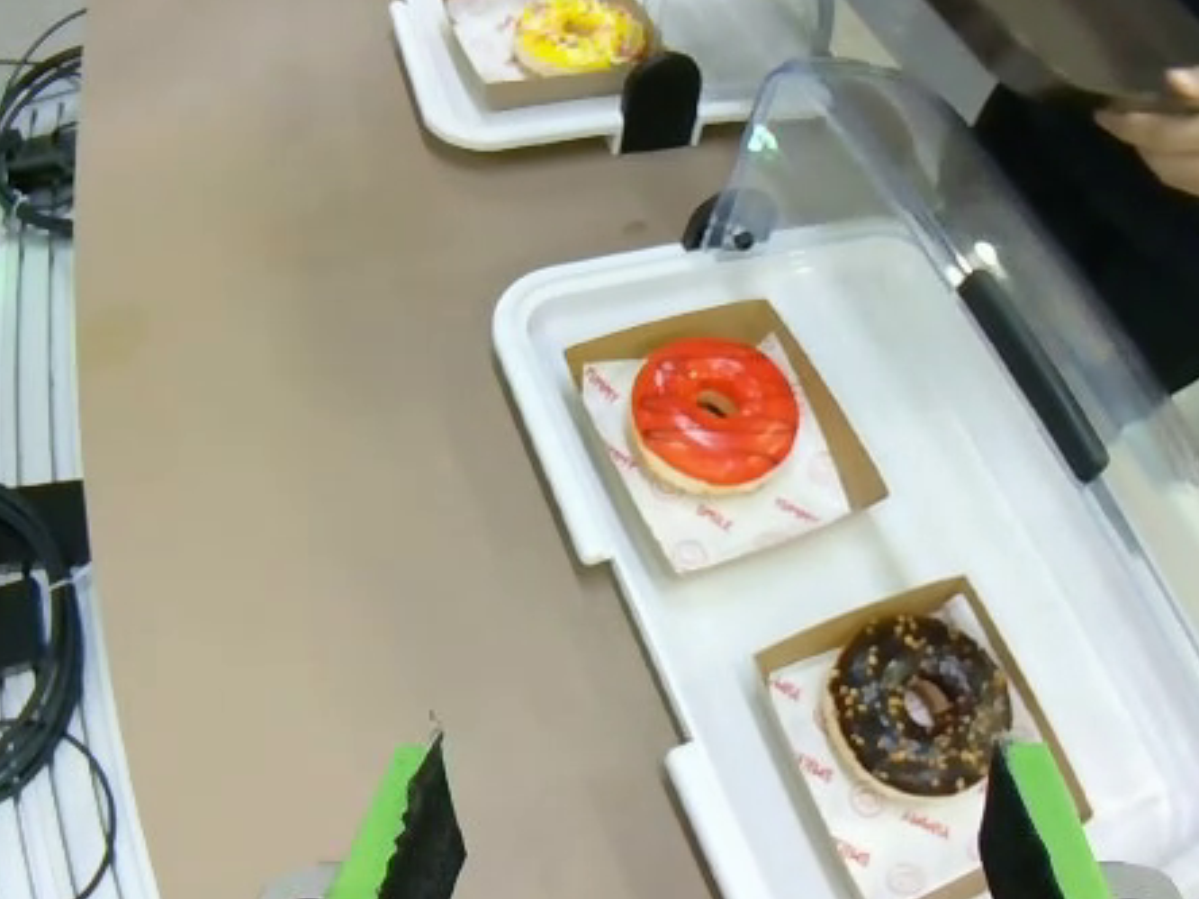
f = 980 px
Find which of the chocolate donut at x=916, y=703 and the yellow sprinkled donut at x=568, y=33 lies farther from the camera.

yellow sprinkled donut

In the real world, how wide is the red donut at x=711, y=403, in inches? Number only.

3.4

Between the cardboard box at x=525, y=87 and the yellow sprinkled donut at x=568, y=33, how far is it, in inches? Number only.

2.8

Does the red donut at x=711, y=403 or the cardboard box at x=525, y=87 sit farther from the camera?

cardboard box

